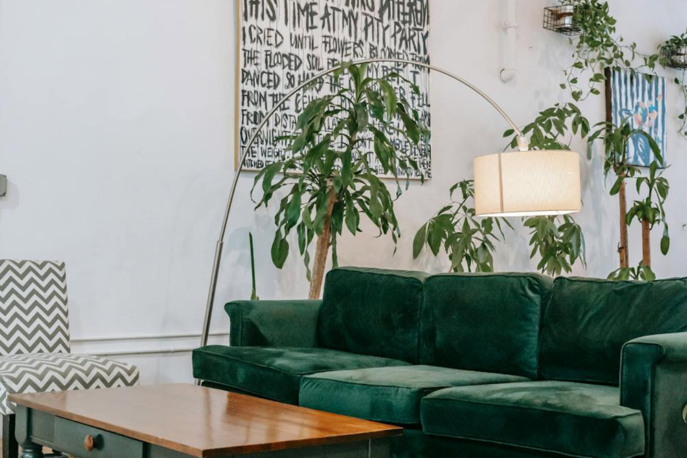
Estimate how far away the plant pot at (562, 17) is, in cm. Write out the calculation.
Endpoints: (564, 4), (564, 30)
Actual size: about 17.2 cm
Size in the image = 30 - 4 = 26 px
Focal length: about 860 px
Distance = focal length * actual size / size in the image = 860 * 17.2 / 26 = 568.9 cm
